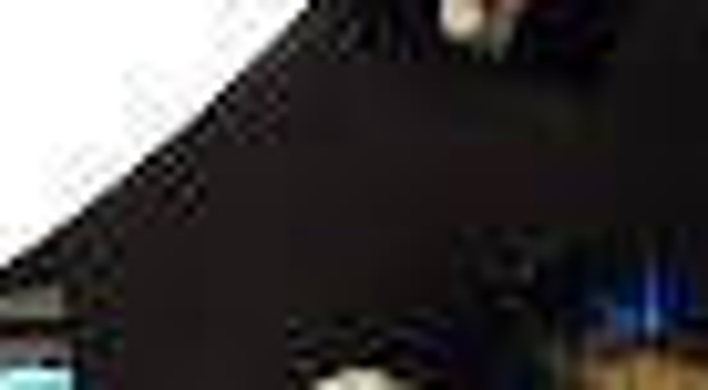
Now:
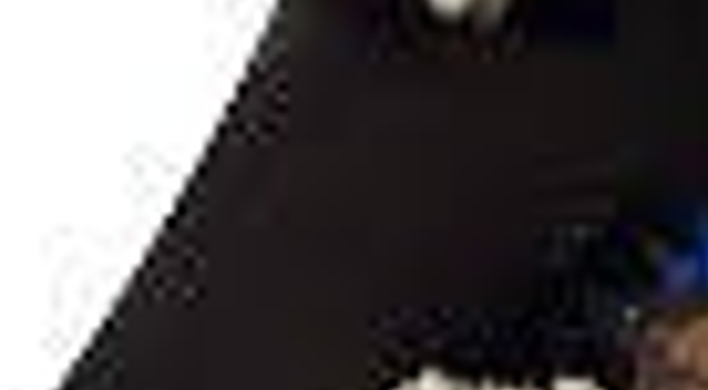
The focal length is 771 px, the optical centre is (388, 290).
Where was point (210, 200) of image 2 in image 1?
[199, 156]
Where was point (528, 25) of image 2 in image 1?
[523, 67]
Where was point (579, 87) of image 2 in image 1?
[556, 136]
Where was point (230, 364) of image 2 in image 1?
[180, 318]
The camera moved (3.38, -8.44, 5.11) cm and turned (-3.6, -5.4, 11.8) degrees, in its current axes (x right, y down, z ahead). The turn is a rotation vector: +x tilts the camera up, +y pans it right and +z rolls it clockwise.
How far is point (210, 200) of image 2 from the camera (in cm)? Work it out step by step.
Match in image 1: (199, 156)
Lens distortion: small
With the camera's turn undone = (199, 156) rotated by (3.6, 5.4, -11.8) degrees = (244, 143)
Parallax in y = 143 - 200 = -57 px
Pixels from centre = 143 - 290 = -147 px
Depth = (focal length × move down - pixels from centre × move ahead) / parallax = (771 × (-8.44) - (-147) × 5.11) / (-57) = (-6507.24 - (-751.17)) / (-57) = -5756.07 / (-57) = 101.0 cm
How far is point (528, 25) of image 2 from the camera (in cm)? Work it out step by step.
Match in image 1: (523, 67)
Lens distortion: too large to triangulate
Depth ≈ 103.8 cm
